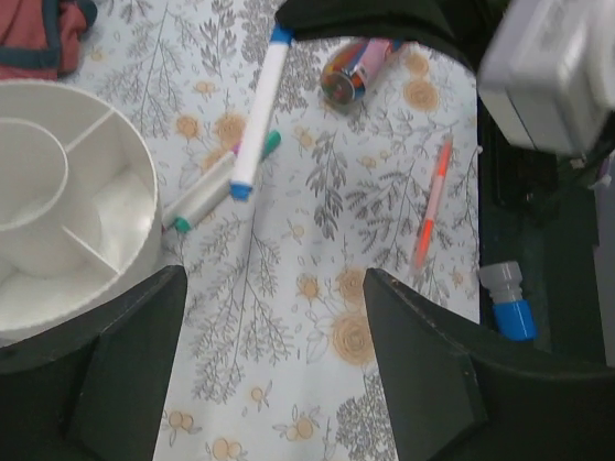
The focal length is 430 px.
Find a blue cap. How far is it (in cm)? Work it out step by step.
Location: (515, 325)
Opposite edges: (497, 326), (531, 317)
Apparent size = √((531 - 497)² + (326 - 317)²) = 35 px
Physical size ≈ 2.7 cm
Depth = focal length × physical size / apparent size = 430 × 2.7 / 35 = 33.2 cm
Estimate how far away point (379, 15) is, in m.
0.20
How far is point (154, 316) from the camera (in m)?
0.11
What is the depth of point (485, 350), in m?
0.08
